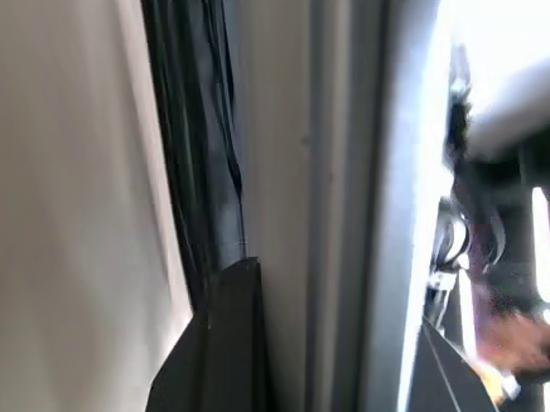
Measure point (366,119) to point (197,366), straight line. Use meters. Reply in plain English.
Around 0.039 m, point to point.

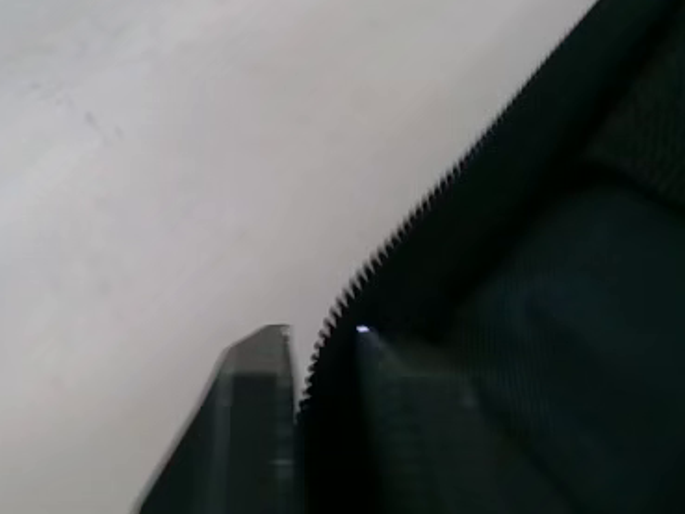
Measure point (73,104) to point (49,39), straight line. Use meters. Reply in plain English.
Around 0.039 m, point to point.

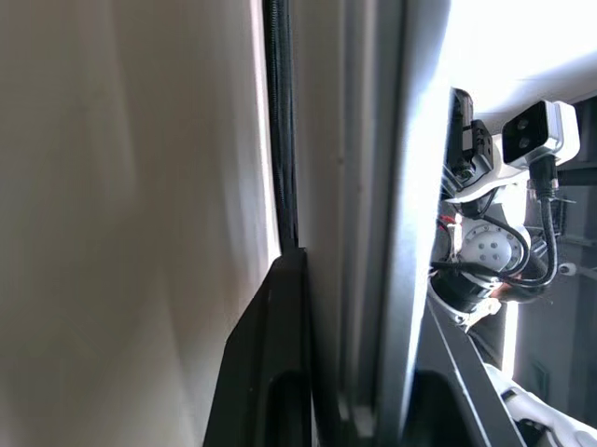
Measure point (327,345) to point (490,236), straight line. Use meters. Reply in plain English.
Around 0.314 m, point to point.

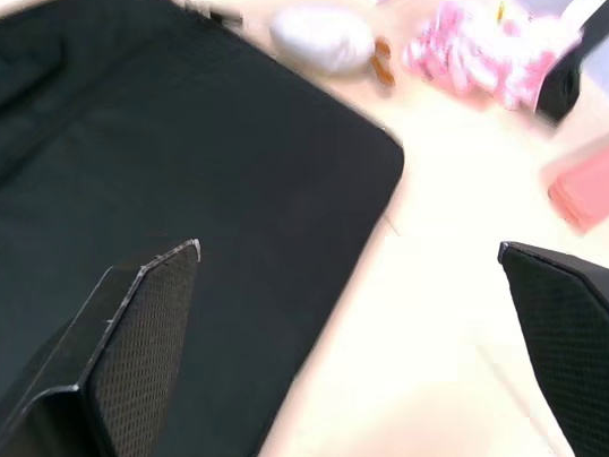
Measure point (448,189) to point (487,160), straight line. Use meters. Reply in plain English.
Around 0.066 m, point to point.

